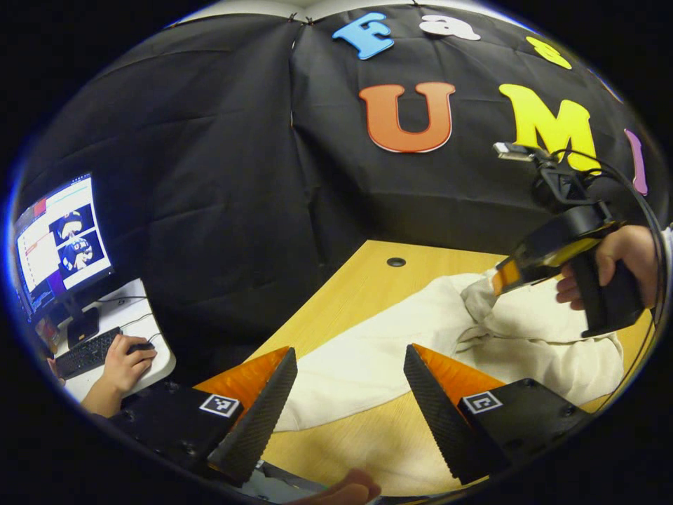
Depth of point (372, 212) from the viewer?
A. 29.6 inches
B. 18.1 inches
A
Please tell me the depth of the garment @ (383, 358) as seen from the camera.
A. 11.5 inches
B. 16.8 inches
A
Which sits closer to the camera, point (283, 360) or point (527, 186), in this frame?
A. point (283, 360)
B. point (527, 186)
A
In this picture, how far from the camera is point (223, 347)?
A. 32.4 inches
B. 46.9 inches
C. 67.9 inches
A
